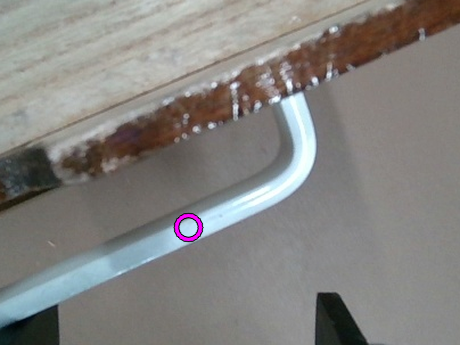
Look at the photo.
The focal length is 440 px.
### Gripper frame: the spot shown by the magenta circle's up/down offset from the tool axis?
Go 0.041 m up.

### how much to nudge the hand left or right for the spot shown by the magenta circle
0.003 m right, roughly.

